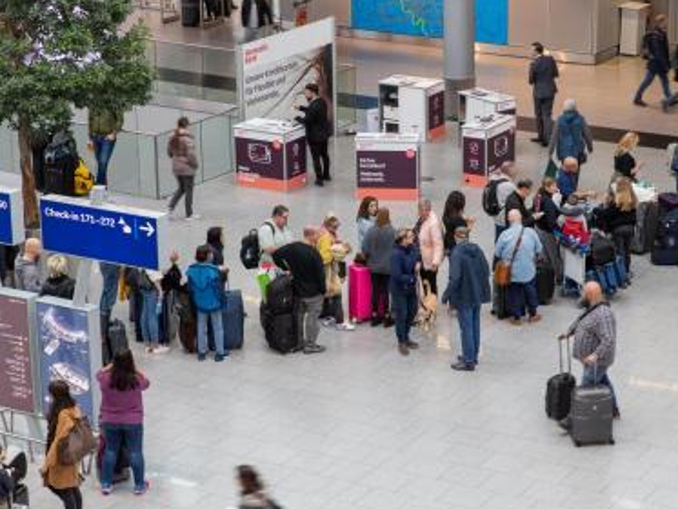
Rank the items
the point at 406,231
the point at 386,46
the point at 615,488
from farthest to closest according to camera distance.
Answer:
the point at 386,46 > the point at 406,231 > the point at 615,488

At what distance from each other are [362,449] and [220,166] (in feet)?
30.5

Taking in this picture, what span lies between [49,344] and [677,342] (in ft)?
21.4

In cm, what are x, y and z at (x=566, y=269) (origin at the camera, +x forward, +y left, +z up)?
(1992, -244, -17)

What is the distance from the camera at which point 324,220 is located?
20918 mm

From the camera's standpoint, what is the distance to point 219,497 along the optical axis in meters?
15.7

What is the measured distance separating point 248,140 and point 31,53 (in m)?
3.99

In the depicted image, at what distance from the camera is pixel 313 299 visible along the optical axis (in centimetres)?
1848

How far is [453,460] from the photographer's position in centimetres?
1622

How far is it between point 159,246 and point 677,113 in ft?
49.0

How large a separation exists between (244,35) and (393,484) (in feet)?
64.3

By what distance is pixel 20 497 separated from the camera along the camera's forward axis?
14818 mm

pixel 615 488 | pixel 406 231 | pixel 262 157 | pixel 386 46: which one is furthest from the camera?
pixel 386 46

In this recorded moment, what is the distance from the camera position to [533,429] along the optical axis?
16.8 m

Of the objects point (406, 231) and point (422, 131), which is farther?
point (422, 131)

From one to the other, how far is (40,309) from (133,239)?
139 cm

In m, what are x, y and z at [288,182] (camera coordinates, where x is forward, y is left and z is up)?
(24.37, 0.66, 0.94)

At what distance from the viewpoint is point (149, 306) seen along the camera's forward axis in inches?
735

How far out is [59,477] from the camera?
1470 cm

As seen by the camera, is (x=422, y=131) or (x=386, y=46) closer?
(x=422, y=131)

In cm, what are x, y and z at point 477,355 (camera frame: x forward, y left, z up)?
(1825, -136, -99)

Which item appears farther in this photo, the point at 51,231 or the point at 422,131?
the point at 422,131

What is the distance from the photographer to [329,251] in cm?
1908
